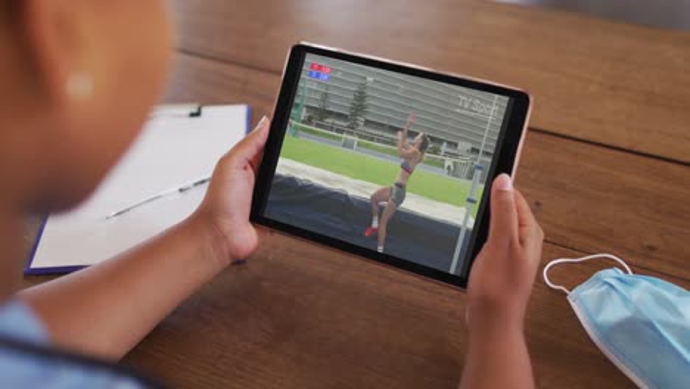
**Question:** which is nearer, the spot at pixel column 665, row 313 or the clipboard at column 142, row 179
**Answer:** spot at pixel column 665, row 313

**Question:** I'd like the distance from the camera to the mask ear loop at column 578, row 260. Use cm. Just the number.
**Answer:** 94.0

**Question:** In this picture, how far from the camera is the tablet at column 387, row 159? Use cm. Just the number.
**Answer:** 92.9

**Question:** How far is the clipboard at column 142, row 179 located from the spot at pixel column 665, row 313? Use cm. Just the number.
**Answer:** 57.7

